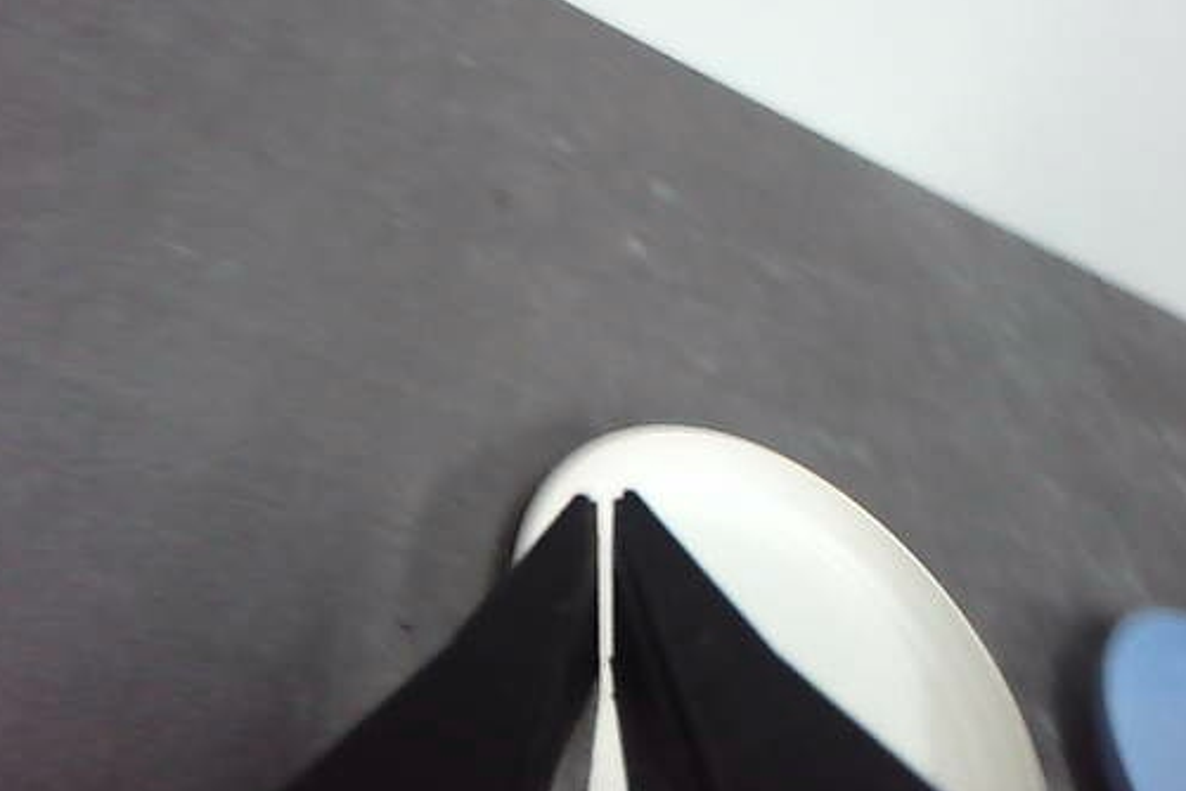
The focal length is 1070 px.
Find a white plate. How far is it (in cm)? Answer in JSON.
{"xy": [839, 597], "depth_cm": 42.1}
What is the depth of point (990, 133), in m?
0.814
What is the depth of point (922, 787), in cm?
7.0
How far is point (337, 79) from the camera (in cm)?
52.8
